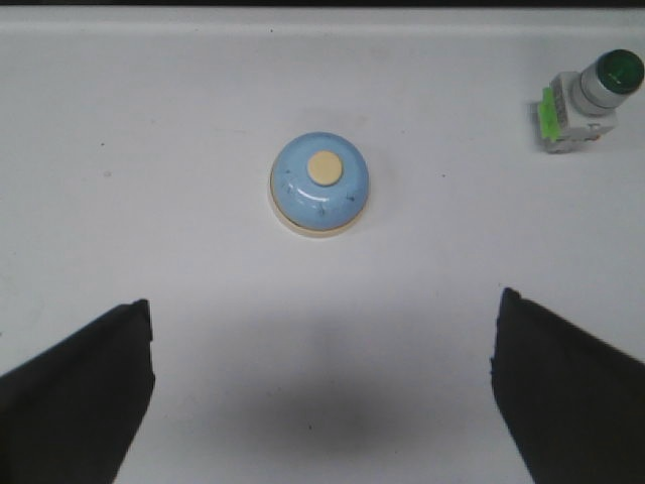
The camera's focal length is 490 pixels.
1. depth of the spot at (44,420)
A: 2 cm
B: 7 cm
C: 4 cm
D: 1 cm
B
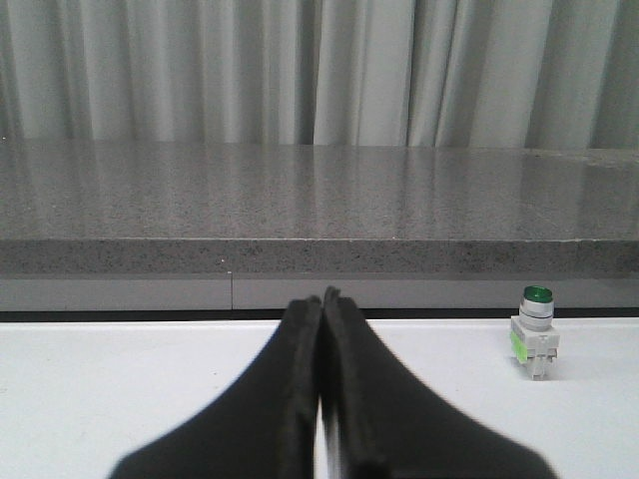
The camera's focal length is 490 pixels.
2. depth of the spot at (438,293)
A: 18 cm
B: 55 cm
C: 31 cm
B
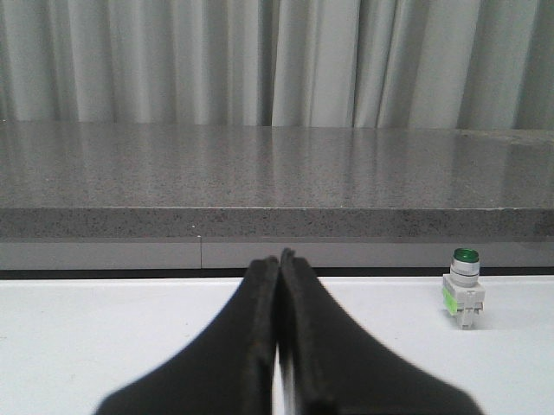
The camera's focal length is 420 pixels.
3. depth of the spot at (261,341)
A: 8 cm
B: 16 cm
A
